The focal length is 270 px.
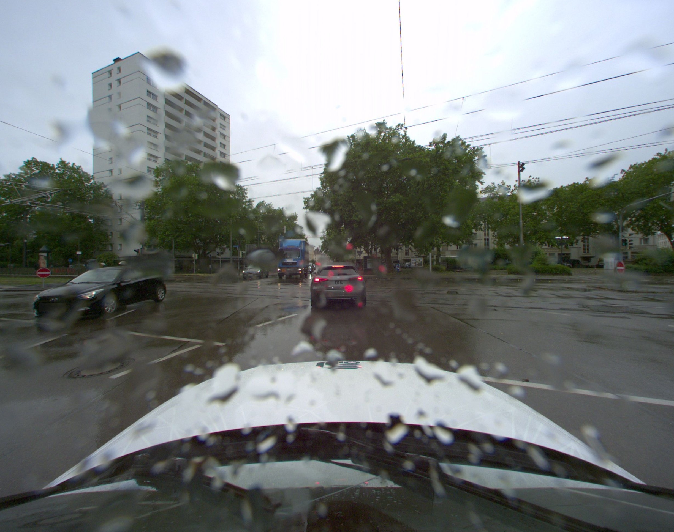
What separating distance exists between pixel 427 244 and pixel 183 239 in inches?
1582

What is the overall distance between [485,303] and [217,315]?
829 centimetres

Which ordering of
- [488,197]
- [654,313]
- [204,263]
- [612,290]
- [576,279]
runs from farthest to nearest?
[204,263] > [488,197] > [576,279] > [612,290] > [654,313]

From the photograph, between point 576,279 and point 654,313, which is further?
point 576,279

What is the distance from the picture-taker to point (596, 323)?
5.91 meters

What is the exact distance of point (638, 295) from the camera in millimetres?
10322

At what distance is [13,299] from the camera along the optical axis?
15.4m

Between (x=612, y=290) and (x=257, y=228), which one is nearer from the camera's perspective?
(x=612, y=290)

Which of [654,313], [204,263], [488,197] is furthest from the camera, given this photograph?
[204,263]

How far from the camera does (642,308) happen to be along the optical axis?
750 cm

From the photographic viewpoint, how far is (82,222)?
5128cm

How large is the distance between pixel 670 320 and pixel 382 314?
6351mm

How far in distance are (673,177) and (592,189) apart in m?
8.76

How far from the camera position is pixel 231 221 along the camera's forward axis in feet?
157

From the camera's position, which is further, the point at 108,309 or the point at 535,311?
the point at 108,309

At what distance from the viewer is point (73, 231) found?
170 ft

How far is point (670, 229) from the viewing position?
1643 inches

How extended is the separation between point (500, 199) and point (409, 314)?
5997 centimetres

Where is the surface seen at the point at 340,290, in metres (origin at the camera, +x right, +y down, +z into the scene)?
(0.10, 0.72, 7.88)

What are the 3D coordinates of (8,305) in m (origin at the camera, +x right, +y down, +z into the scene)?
(-19.02, 2.26, 15.33)

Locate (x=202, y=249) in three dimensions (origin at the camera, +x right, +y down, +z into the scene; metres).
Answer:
(-33.04, -3.99, 64.89)

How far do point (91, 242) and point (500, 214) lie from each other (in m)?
82.0

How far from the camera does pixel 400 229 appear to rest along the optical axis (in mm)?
41687
